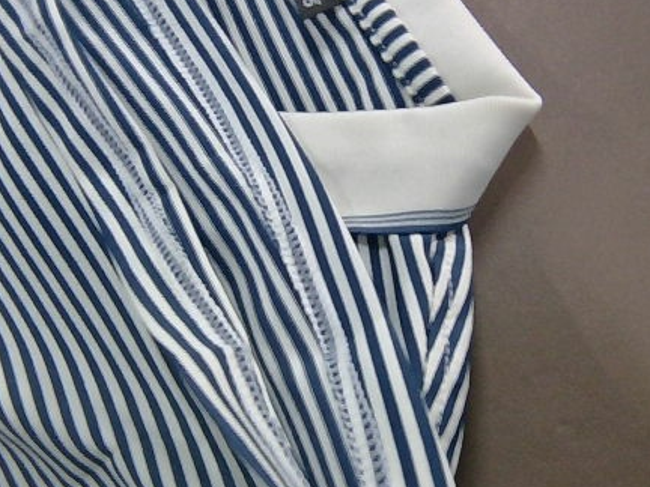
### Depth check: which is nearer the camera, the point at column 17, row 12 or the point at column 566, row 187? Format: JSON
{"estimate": "point at column 566, row 187"}

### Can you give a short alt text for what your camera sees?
Crumpled striped shirt with a white collar on a brown surface

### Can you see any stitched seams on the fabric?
Yes, there are stitched seams running along the fabric.

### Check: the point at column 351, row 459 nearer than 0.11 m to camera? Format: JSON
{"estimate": false}

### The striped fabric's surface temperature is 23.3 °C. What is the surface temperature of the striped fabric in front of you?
23.3 °C

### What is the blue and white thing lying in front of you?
A striped garment

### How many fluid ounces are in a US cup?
8 fluid ounces

